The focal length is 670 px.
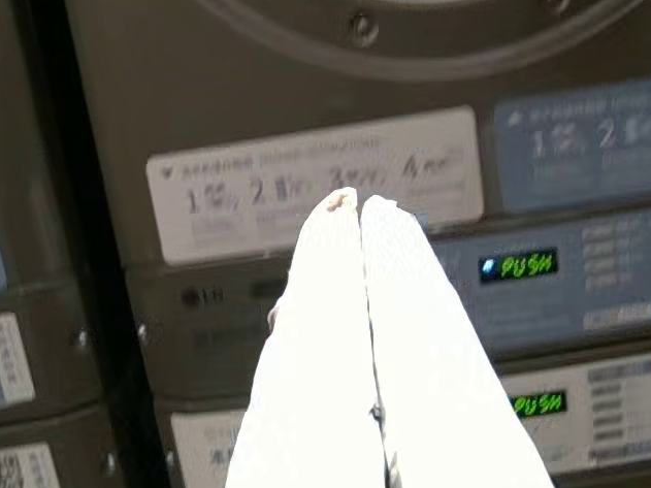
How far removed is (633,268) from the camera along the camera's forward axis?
0.609 m

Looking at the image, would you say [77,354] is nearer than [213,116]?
No

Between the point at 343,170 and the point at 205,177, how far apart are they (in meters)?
0.120

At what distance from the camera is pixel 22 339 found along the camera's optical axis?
24.59 inches

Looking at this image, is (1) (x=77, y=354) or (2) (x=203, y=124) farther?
(1) (x=77, y=354)

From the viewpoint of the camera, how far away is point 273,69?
57.4 centimetres

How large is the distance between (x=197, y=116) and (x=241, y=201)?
0.083 m

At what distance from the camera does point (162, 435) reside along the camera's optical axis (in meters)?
0.659

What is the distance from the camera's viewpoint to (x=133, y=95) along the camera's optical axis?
0.579 m

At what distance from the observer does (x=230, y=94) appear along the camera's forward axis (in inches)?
22.71

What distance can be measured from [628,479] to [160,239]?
0.497m

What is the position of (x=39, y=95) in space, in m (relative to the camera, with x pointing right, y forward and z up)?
(-0.263, 0.611, 0.137)

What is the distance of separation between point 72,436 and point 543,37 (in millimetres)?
572

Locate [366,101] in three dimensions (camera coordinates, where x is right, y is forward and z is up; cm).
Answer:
(3.4, 57.8, 12.1)

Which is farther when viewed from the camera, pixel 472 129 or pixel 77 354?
pixel 77 354

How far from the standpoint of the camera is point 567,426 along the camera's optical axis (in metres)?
0.634

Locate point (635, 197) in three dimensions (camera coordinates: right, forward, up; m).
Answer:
(0.268, 0.598, 0.040)

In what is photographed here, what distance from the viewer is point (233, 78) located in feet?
1.886

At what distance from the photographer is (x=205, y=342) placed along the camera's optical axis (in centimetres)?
61.9

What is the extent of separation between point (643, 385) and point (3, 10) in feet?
2.206

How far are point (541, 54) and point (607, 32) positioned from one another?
0.056 m
